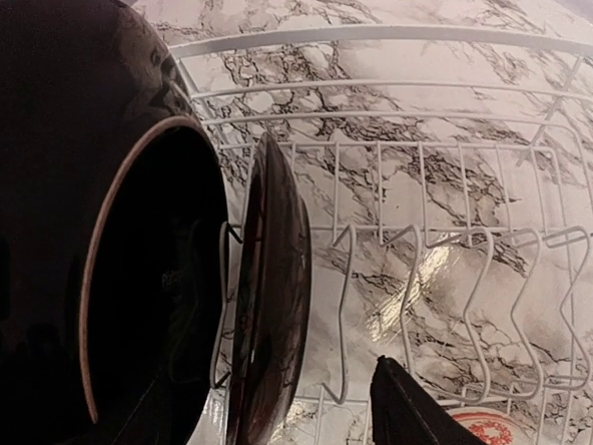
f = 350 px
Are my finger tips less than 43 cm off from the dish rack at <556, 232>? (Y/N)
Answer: Y
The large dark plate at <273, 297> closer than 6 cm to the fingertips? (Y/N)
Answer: Y
